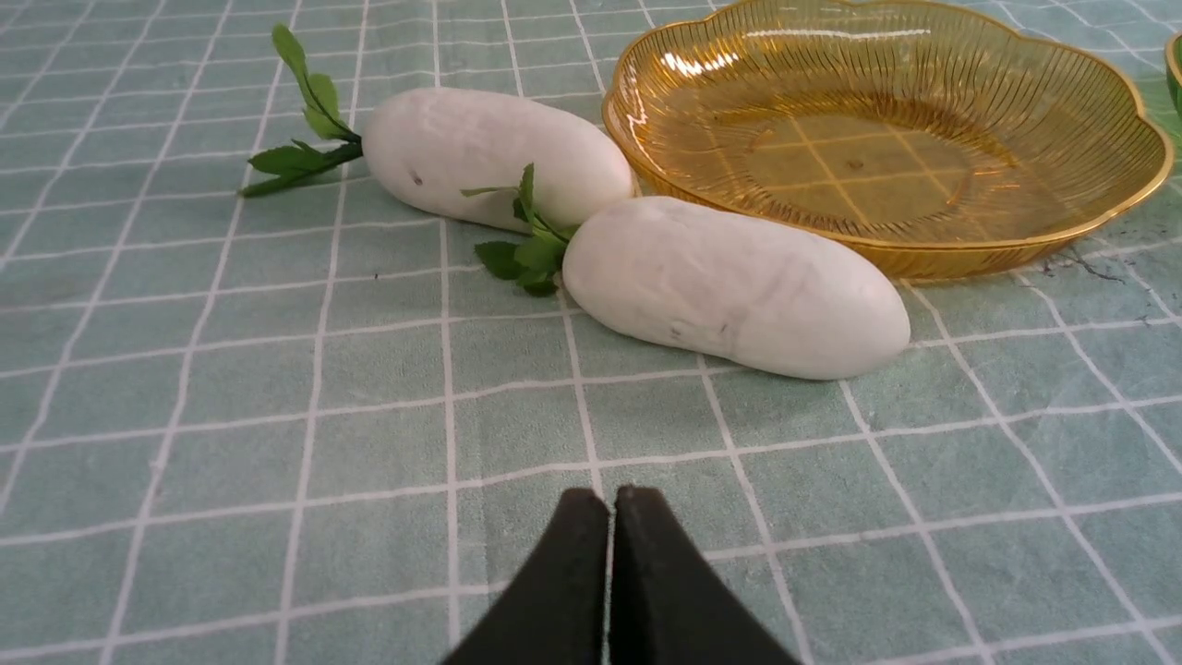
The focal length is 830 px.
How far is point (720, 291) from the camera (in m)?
0.292
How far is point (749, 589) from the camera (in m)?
0.246
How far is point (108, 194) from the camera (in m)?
0.405
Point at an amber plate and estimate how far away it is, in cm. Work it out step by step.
Pixel: (886, 166)
Endpoints: (638, 39), (1125, 212)
Size in the image = √((1125 - 638)² + (212 - 39)²) = 517 px
Real size ≈ 24.5 cm
Distance from the camera = focal length × real size / size in the image = 830 × 24.5 / 517 = 39.3 cm
